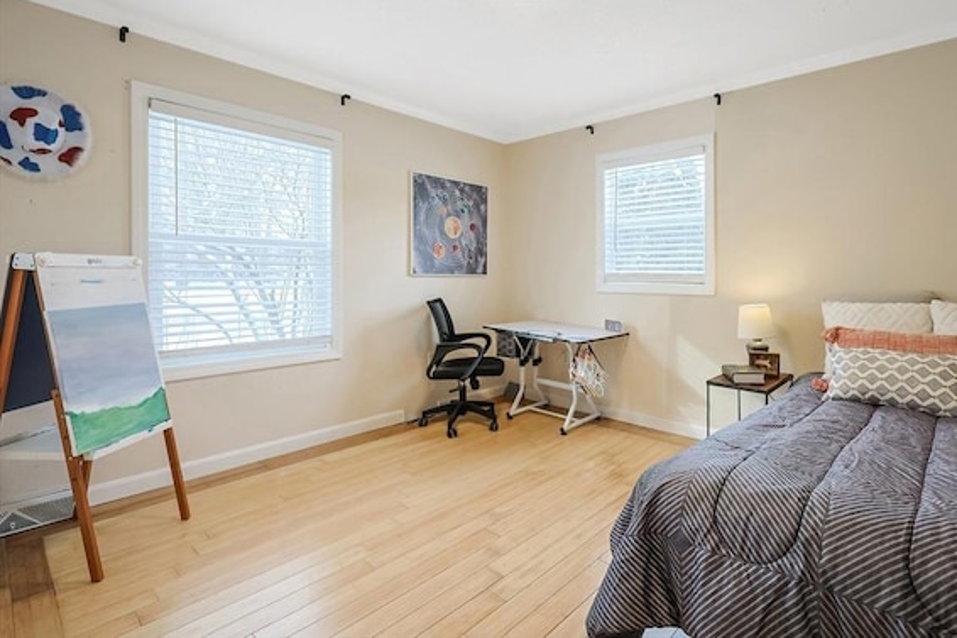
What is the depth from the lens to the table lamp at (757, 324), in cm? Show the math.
Edges: (755, 303), (755, 350)
True size parallel to the image plane: about 29.1 cm
Size in pixels = 350 - 303 = 47 px
Focal length: about 480 px
Depth = focal length * true size / size in pixels = 480 * 29.1 / 47 = 297.2 cm
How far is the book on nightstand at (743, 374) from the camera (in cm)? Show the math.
Edges: (722, 374), (765, 376)
True size parallel to the image plane: about 26.1 cm
Size in pixels = sqrt((765 - 722)^2 + (376 - 374)^2) = 43 px
Depth = focal length * true size / size in pixels = 480 * 26.1 / 43 = 291.3 cm
